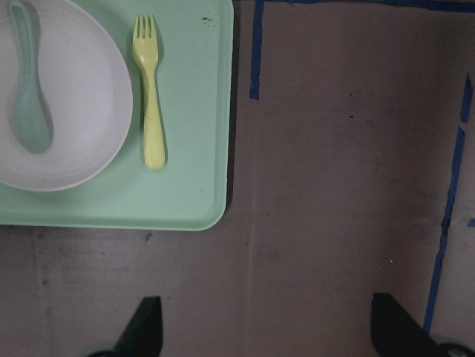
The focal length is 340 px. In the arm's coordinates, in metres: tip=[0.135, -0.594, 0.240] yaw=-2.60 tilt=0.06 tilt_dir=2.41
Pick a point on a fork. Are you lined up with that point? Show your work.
Fork: pixel (144, 42)
Going straight down, the gripper lands at: (246, 198)
Error right in the picture ≈ -0.102 m
Error up in the picture ≈ 0.168 m
Picture right, in the arm's axes = (cos(yaw), sin(yaw)) = (cos(-2.60), sin(-2.60)) = (-0.857, -0.516)
Picture up, in the arm's axes = (-sin(yaw), cos(yaw)) = (0.516, -0.857)
Move = error right · picture right + error up · picture up = -0.102 · (-0.857, -0.516) + 0.168 · (0.516, -0.857) = (0.174, -0.091) m
Goal = tip + move = (0.135, -0.594) + (0.174, -0.091) = (0.309, -0.685) m
Length of the move = √(0.174² + (-0.091)²) = 0.196 m
Lined up (within 0.02 m)? 0.196 ≥ 0.02, so no
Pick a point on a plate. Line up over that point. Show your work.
Plate: pixel (83, 74)
Going straight down, the gripper lands at: (246, 198)
Error right in the picture ≈ -0.169 m
Error up in the picture ≈ 0.139 m
Picture right, in the arm's axes = (cos(yaw), sin(yaw)) = (cos(-2.60), sin(-2.60)) = (-0.857, -0.516)
Picture up, in the arm's axes = (-sin(yaw), cos(yaw)) = (0.516, -0.857)
Move = error right · picture right + error up · picture up = -0.169 · (-0.857, -0.516) + 0.139 · (0.516, -0.857) = (0.217, -0.032) m
Goal = tip + move = (0.135, -0.594) + (0.217, -0.032) = (0.352, -0.626) m
Length of the move = √(0.217² + (-0.032)²) = 0.219 m
Lined up before the move (within 0.02 m)? 0.219 ≥ 0.02, so no
